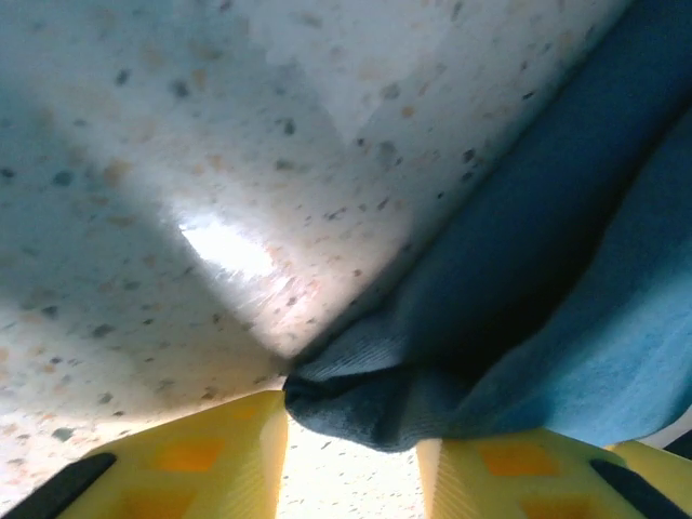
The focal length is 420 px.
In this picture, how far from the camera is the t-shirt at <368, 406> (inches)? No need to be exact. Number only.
4
